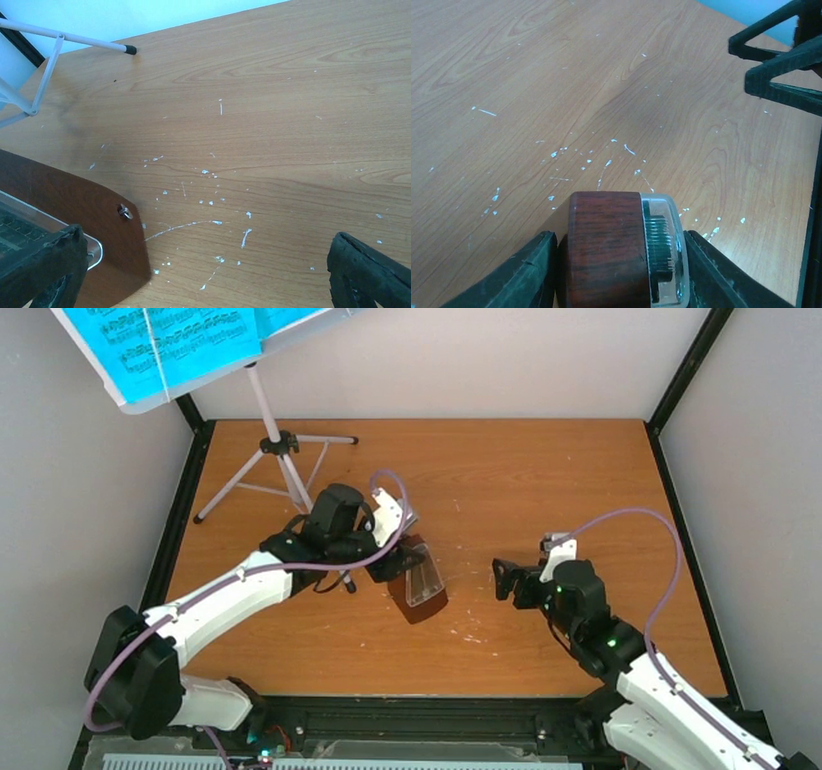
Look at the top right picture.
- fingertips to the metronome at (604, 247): 1.7 centimeters
